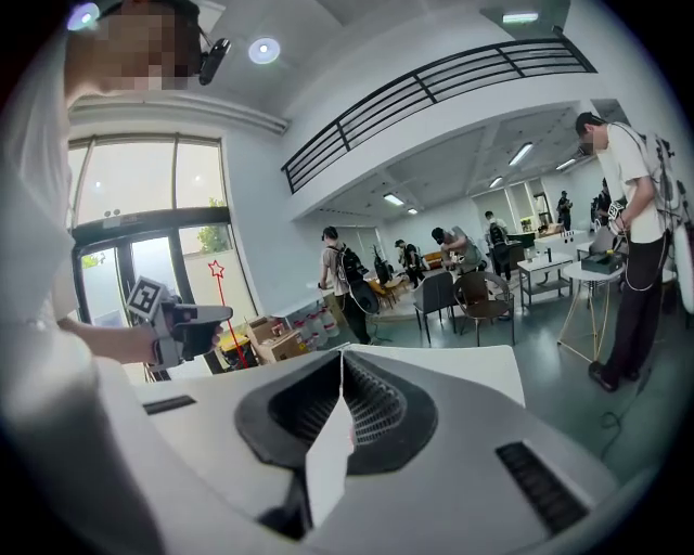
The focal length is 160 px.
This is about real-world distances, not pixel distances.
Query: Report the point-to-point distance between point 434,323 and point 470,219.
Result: 15.7 ft
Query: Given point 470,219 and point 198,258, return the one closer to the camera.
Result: point 198,258
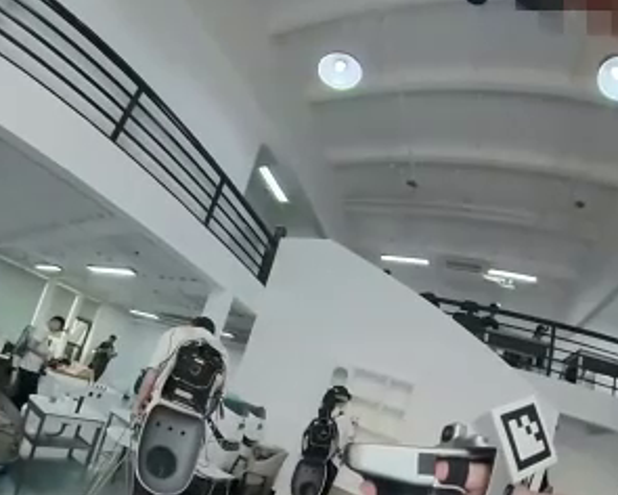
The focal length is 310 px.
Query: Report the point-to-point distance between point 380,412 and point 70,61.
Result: 15.2 ft
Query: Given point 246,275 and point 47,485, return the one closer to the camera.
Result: point 47,485
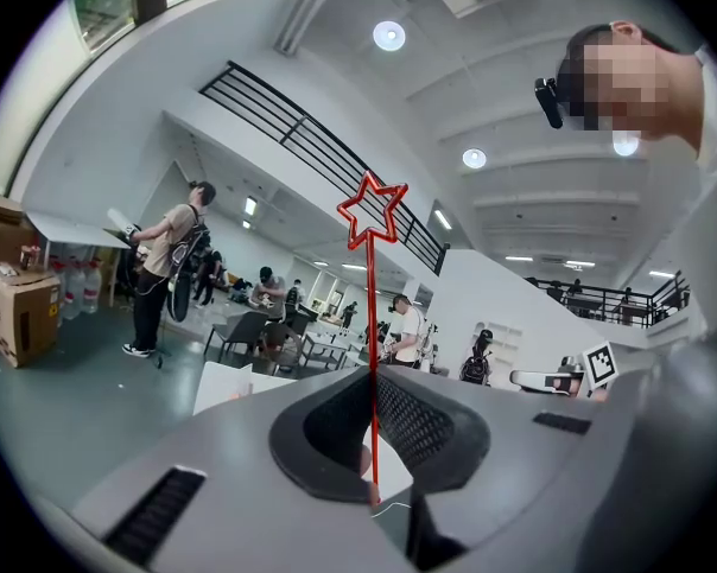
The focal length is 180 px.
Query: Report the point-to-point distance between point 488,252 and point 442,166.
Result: 16.4 ft
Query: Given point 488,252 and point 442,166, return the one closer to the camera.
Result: point 442,166
